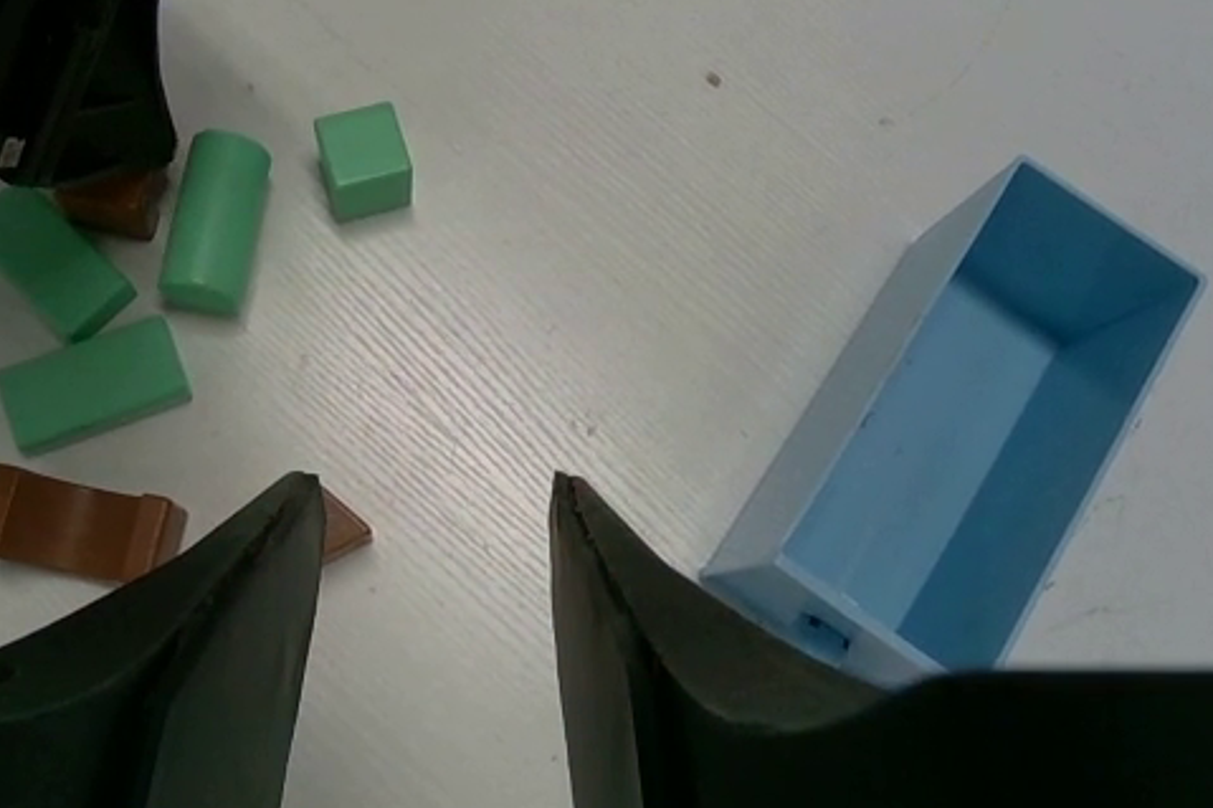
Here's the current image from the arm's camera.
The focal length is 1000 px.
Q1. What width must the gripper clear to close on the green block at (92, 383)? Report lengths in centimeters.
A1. 3.2

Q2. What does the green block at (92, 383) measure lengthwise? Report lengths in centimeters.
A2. 6.1

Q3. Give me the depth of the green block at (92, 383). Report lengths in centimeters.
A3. 34.3

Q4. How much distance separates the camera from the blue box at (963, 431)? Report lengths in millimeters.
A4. 379

